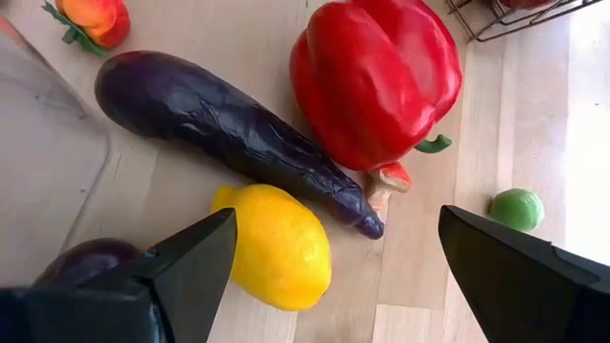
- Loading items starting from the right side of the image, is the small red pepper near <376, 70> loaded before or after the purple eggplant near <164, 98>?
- before
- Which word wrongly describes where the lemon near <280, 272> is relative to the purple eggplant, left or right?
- left
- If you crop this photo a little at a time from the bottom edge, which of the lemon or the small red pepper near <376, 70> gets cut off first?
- the lemon
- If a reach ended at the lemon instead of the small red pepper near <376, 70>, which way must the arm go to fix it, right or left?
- right
